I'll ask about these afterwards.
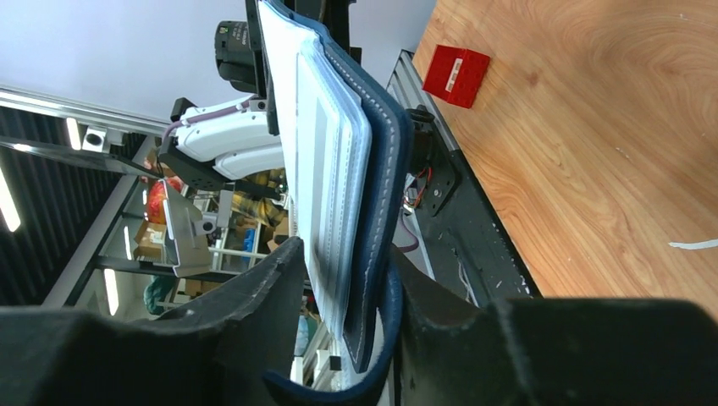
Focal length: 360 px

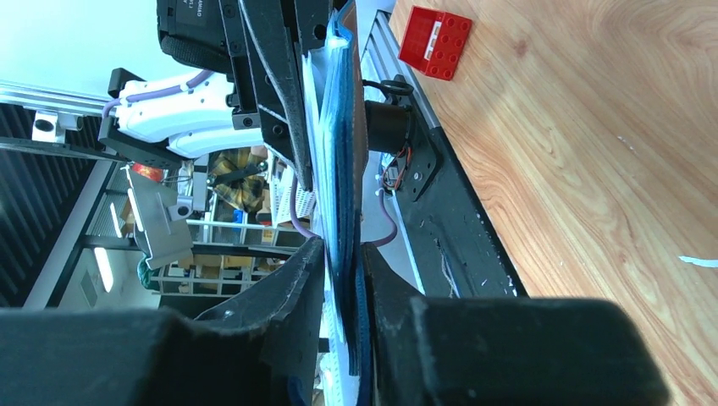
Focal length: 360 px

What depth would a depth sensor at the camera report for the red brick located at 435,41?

From the lens, the red brick located at 435,41 is about 38.6 cm away.

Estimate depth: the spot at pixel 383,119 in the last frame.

As far as I can tell, the spot at pixel 383,119 in the last frame is 44.8 cm from the camera.

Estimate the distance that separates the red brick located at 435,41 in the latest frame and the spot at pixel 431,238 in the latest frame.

As the crow flies, the red brick located at 435,41 in the latest frame to the spot at pixel 431,238 in the latest frame is 21.2 cm.

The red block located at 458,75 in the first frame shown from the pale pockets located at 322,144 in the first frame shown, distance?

The 3D distance between the red block located at 458,75 in the first frame shown and the pale pockets located at 322,144 in the first frame shown comes to 37.4 cm.

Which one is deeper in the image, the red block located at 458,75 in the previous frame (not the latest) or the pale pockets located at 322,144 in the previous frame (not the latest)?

Between the pale pockets located at 322,144 in the previous frame (not the latest) and the red block located at 458,75 in the previous frame (not the latest), the greater distance from the camera belongs to the red block.

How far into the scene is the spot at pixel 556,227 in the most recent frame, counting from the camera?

The picture puts the spot at pixel 556,227 in the most recent frame at a depth of 25.0 cm.

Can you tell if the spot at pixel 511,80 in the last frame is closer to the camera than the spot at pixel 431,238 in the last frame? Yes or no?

yes

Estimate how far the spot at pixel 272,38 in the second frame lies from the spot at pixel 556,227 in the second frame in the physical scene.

The segment joining the spot at pixel 556,227 in the second frame and the spot at pixel 272,38 in the second frame has a length of 21.8 cm.

